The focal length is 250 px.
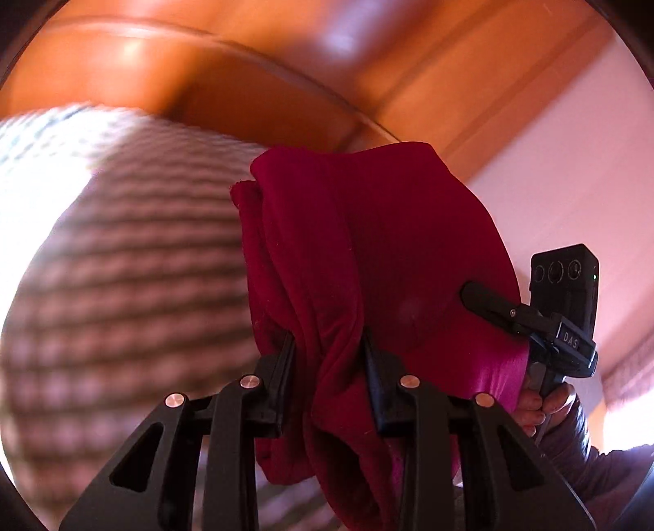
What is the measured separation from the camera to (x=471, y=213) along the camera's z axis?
0.548 ft

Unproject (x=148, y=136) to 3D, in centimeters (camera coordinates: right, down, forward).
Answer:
(-23.5, -18.6, 23.6)

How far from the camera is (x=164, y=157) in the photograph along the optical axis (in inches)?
9.23

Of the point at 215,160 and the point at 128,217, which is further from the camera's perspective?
the point at 215,160

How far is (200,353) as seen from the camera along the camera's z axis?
0.525 ft

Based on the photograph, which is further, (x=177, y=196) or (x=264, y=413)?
(x=177, y=196)

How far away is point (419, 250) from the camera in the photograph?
0.15 meters

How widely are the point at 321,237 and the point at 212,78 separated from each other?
39.0cm

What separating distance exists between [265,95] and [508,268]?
1.498 ft

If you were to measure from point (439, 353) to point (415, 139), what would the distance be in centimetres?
68.7

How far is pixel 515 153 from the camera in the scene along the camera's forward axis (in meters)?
0.76

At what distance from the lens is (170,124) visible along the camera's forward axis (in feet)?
0.93

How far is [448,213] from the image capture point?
0.17 metres

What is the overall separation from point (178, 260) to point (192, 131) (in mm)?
253

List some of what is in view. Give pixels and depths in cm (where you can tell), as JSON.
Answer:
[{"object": "dark red garment", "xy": [360, 262]}, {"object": "orange wooden headboard", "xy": [245, 82], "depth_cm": 32.4}, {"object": "white wall", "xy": [572, 184]}]

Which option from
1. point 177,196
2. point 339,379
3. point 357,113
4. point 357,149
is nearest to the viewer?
point 339,379

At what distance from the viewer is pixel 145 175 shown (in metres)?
0.20

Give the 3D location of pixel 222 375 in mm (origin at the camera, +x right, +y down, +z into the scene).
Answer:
(-74, 71, 161)
